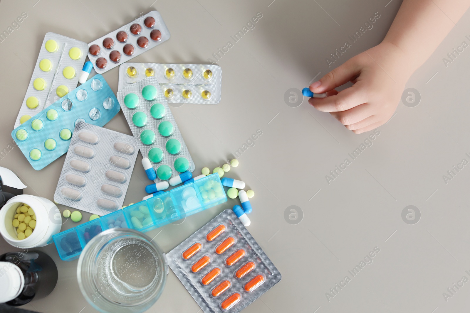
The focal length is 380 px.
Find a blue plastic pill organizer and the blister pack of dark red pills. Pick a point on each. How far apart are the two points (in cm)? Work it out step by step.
Blue plastic pill organizer: at (144, 214), depth ≈ 32.4 cm
Blister pack of dark red pills: at (128, 42), depth ≈ 34.8 cm
Difference across the image ≈ 15.4 cm
Depth difference = 34.8 - 32.4 = 2.4 cm
Straight-line distance = √(difference across the image² + depth difference²) = √(15.4² + 2.4²) = 15.6 cm
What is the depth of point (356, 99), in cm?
31.7
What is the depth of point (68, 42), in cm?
34.5
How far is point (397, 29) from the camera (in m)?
0.33
